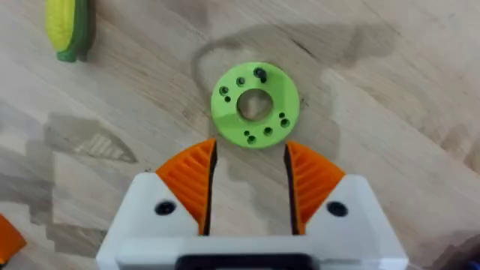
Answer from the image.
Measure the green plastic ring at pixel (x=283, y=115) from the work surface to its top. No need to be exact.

It's 2 centimetres tall.

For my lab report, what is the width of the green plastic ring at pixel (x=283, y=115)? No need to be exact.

9 centimetres or so.

